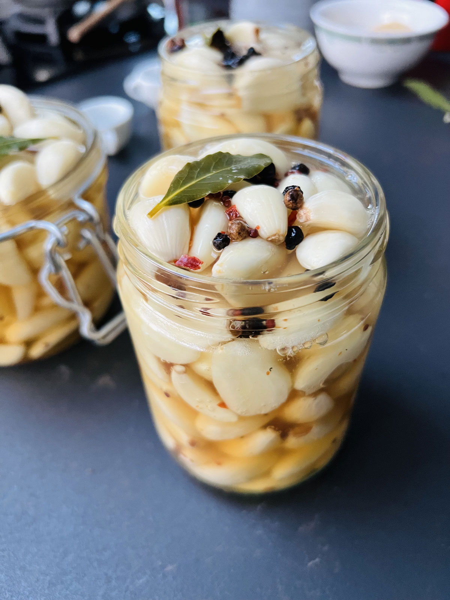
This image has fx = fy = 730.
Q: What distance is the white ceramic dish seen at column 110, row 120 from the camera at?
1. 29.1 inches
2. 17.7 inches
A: 2.
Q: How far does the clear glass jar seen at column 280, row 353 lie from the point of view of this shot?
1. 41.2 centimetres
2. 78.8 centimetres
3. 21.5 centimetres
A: 3.
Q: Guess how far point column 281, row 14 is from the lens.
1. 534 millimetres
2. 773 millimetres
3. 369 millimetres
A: 1.
